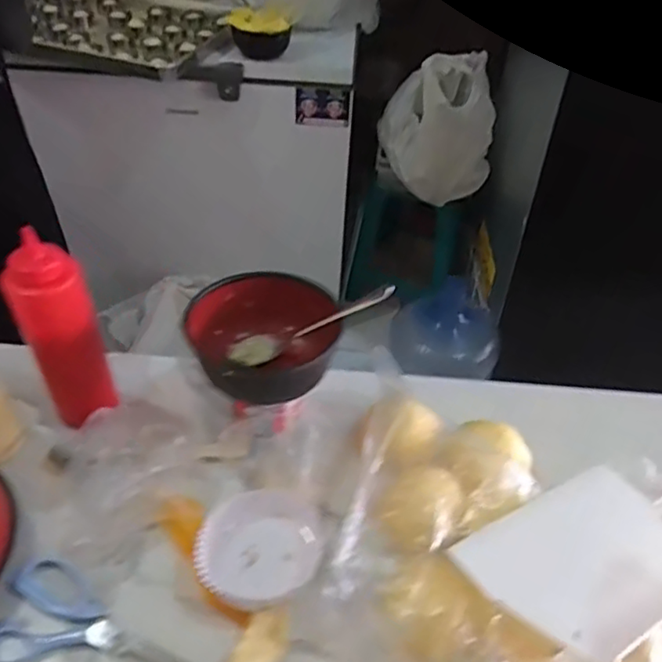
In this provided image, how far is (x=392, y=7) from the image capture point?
2.350 m

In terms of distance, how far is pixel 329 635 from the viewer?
46.8 cm

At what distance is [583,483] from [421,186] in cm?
110.8

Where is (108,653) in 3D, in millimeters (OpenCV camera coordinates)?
(-174, 253, 493)

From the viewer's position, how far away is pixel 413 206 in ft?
7.388

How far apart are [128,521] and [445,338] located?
1011 mm

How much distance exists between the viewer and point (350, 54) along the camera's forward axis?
58.19 inches

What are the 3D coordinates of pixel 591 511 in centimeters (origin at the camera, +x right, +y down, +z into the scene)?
(22.1, 15.3, 53.1)

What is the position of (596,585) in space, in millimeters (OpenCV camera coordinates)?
(201, 193, 476)

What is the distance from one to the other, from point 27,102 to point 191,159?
38.0cm

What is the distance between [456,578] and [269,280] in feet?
1.059

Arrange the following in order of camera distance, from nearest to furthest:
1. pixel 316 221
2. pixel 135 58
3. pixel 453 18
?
1. pixel 135 58
2. pixel 316 221
3. pixel 453 18

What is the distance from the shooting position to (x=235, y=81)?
57.09 inches

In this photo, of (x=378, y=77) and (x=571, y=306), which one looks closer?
(x=571, y=306)

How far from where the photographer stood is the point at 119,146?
150.8 cm

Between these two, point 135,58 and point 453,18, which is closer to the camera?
point 135,58

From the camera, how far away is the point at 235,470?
0.625 meters

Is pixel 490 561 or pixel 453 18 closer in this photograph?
pixel 490 561

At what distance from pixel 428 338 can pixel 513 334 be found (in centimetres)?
29.2

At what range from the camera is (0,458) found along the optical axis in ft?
1.999

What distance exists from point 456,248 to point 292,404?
4.378 feet

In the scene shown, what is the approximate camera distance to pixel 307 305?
0.645 metres

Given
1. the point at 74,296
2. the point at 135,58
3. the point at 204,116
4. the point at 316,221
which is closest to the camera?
the point at 74,296
